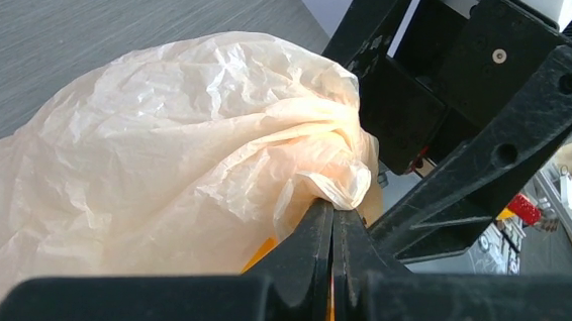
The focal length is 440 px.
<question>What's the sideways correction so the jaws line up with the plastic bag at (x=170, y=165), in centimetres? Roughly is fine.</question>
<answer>5 left</answer>
